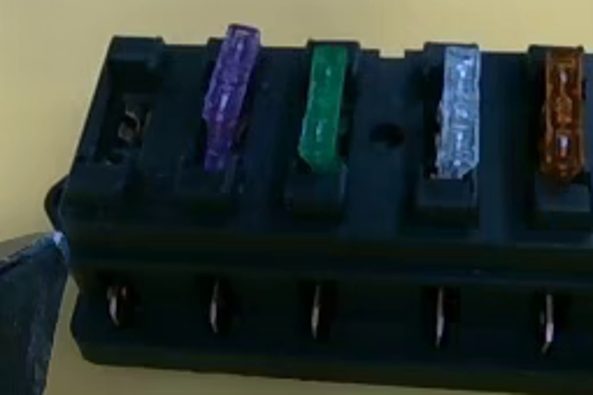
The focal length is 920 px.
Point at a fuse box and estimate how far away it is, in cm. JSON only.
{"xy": [466, 217], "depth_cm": 11.9}
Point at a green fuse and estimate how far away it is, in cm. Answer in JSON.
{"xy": [326, 75], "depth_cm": 12.9}
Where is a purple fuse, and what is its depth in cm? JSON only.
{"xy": [243, 40], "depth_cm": 13.5}
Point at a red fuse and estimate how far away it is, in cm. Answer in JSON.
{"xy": [563, 140], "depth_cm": 12.0}
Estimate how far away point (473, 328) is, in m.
0.132
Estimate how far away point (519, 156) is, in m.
0.125
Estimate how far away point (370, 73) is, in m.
0.136
